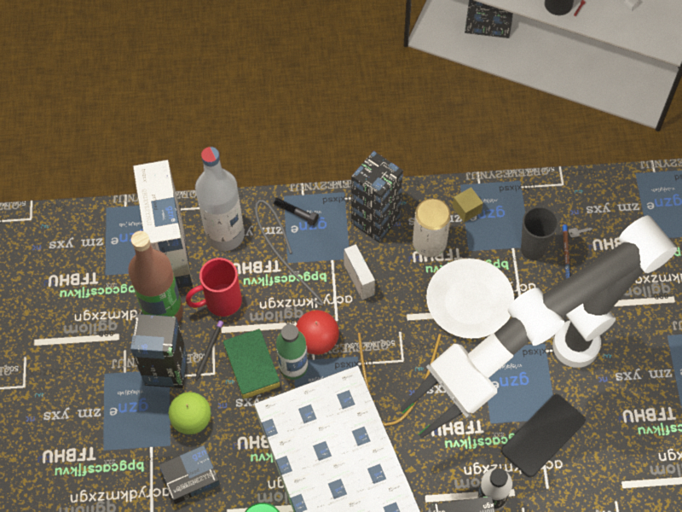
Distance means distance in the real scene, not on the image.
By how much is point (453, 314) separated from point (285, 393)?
0.363 m

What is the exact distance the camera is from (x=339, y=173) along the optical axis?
355.1 cm

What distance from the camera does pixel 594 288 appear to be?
2139mm

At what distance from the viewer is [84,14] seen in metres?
3.796

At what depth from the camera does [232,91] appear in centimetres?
367.2

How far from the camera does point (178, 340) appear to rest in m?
2.318

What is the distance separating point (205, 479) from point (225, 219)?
47.7 cm

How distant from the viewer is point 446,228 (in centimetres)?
243.6

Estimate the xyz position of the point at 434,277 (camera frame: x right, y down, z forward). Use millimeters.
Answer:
(178, 41, 2480)

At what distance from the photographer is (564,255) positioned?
251.7cm

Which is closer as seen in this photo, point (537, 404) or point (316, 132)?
point (537, 404)

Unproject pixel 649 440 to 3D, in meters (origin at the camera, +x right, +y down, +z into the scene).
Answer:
(0.557, 0.333, 2.356)

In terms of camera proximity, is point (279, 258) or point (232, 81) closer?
point (279, 258)

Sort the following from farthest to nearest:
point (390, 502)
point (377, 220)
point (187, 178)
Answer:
point (187, 178), point (377, 220), point (390, 502)

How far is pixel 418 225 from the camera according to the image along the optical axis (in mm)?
2435

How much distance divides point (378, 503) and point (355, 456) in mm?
94

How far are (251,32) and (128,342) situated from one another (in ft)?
5.085
